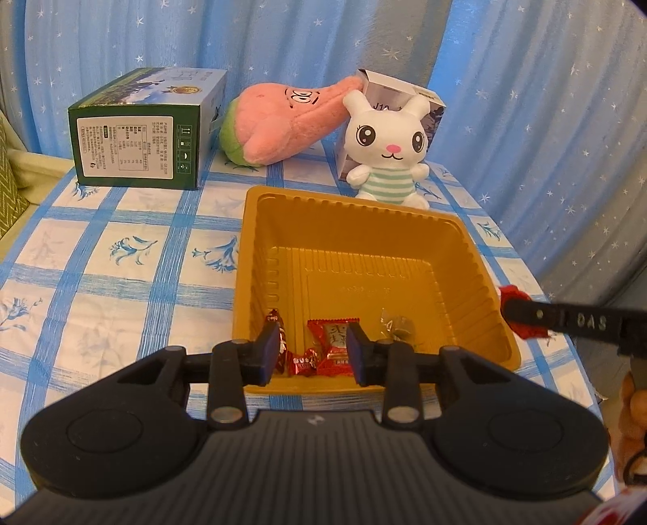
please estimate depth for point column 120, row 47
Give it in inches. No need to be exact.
Roughly 21 inches from the viewpoint.
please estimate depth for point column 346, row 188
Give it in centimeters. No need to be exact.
Close to 49 centimeters.
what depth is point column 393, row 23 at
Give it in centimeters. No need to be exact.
Looks like 45 centimeters.
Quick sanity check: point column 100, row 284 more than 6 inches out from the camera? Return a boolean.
true
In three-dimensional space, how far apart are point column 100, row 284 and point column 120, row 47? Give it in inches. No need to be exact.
Around 28 inches.
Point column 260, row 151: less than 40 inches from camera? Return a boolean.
true
